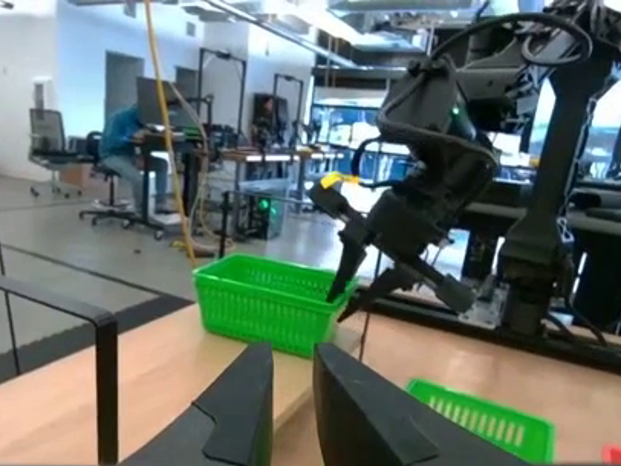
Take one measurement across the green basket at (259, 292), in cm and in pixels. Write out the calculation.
Physical size ≈ 15.3 cm
Opposite edges: (195, 283), (336, 318)
Apparent size = √((336 - 195)² + (318 - 283)²) = 145 px
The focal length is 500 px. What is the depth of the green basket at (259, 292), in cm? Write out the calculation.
Depth = focal length · physical size / apparent size = 500 · 15.3 / 145 = 52.8 cm
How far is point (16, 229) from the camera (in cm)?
435.4
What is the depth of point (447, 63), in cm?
38.9
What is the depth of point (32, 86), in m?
5.11
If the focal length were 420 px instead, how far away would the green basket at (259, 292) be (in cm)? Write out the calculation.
Depth = focal length · physical size / apparent size = 420 · 15.3 / 145 = 44.3 cm
